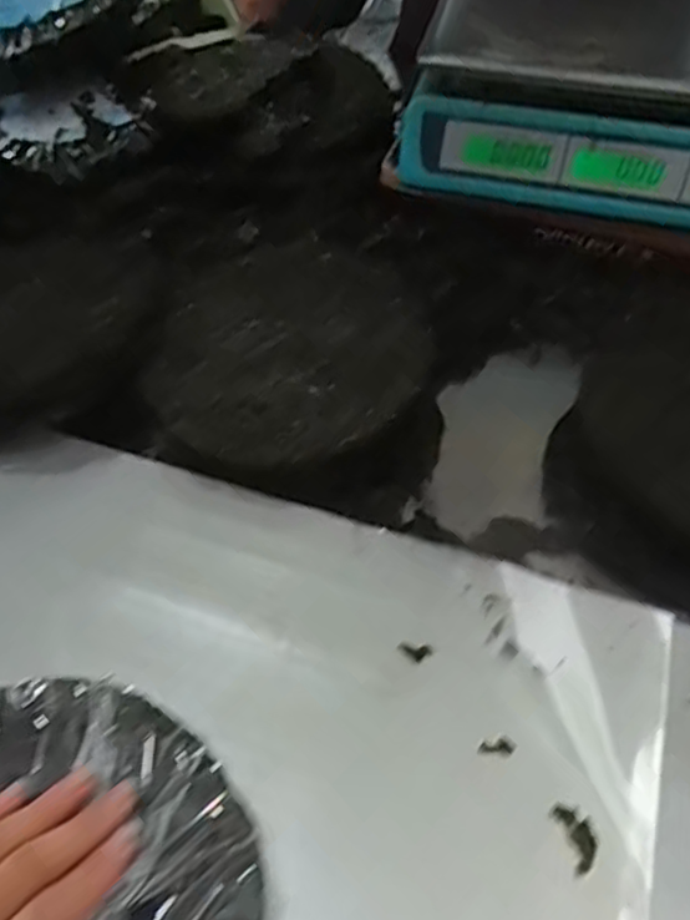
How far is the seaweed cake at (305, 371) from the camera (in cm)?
57.6
